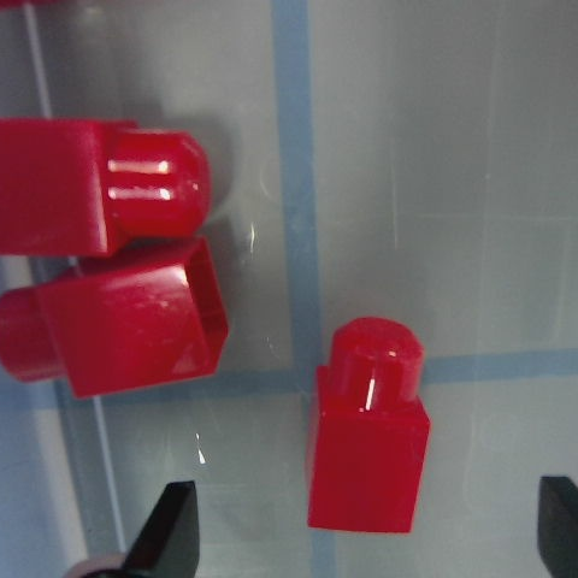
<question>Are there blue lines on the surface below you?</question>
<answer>Yes, there are.</answer>
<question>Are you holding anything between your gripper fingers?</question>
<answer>No, your gripper fingers are apart with nothing held between them.</answer>
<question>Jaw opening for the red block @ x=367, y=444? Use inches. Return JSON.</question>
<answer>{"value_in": 1.2}</answer>
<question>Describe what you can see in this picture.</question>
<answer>Shiny red plastic pieces, each with a square body and a rounded knob, lie on a pale surface marked with blue lines, with dark gripper fingertips at the bottom edge.</answer>
